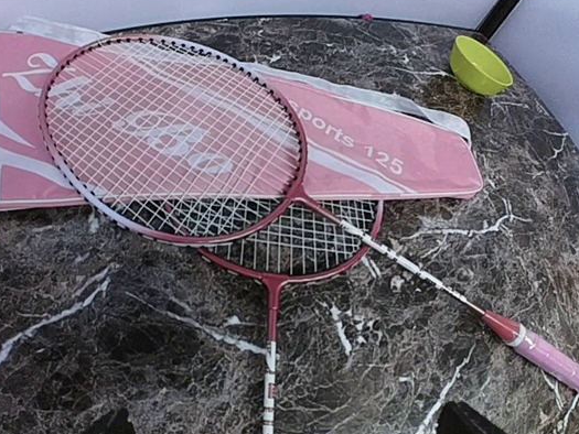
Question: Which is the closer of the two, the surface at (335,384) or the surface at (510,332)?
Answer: The surface at (335,384).

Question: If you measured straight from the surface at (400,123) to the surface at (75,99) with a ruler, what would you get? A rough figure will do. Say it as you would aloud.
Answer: Thirty-two centimetres.

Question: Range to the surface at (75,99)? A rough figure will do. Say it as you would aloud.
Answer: Twenty-eight centimetres.

